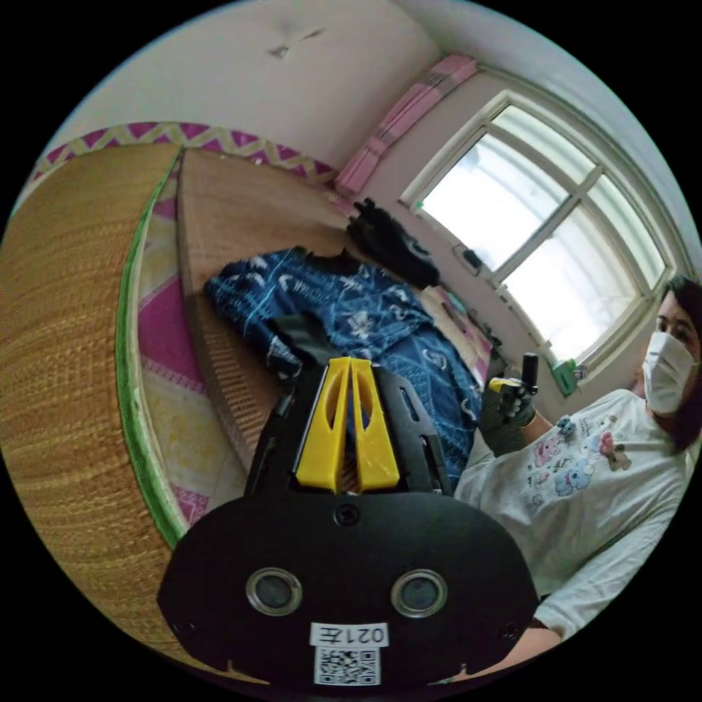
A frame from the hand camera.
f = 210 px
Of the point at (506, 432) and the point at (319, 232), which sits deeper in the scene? point at (506, 432)
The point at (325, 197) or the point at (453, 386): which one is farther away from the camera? point at (325, 197)
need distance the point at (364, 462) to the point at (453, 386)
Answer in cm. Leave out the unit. 48.0
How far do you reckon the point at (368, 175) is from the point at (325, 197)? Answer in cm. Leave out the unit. 73.7
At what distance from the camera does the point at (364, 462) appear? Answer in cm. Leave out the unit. 6.6
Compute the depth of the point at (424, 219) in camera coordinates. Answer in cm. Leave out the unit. 138.3
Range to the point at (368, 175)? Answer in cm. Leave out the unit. 143.4
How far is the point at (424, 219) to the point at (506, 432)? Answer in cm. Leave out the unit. 176.2
